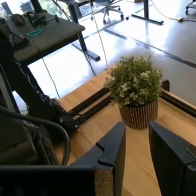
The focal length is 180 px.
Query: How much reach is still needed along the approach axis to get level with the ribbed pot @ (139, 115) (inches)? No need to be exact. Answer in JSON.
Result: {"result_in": 15}
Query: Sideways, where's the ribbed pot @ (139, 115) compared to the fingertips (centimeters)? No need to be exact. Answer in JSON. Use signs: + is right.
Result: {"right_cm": 4}
